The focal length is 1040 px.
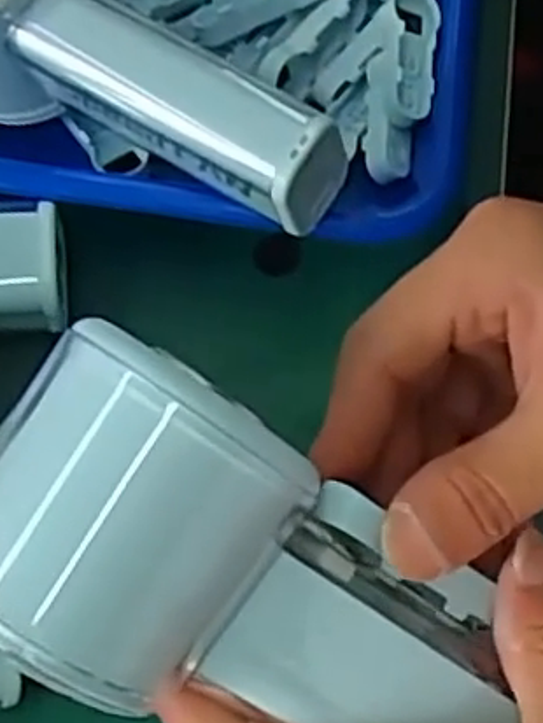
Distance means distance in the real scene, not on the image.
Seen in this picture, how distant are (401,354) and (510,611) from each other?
61 mm

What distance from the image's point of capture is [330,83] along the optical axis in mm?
371

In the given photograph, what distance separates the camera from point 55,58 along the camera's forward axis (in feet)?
1.064

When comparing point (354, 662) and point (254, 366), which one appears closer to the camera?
point (354, 662)

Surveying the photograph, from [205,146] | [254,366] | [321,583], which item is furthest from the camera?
[254,366]

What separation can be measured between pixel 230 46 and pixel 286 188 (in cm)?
10.2

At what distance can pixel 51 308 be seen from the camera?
1.098 feet

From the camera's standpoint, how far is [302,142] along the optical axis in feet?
0.964

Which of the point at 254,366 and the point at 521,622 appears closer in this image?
the point at 521,622

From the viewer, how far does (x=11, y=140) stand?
1.230ft

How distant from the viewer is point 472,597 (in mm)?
226

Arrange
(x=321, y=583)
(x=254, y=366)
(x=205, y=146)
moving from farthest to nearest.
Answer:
(x=254, y=366), (x=205, y=146), (x=321, y=583)

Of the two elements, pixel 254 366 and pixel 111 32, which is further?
pixel 254 366

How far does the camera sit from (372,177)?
0.359 metres

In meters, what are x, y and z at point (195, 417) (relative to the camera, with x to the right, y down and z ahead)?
(-0.013, 0.010, 0.186)

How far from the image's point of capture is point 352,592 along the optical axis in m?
0.213

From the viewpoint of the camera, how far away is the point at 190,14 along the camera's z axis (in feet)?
1.229

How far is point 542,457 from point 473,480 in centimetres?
1.5

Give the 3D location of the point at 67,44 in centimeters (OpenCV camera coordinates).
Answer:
(-5.9, -9.3, 32.0)

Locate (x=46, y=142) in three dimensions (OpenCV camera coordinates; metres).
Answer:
(-0.076, -0.075, 0.373)

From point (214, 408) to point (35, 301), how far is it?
15.8 centimetres

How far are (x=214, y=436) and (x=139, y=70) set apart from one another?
0.162 metres
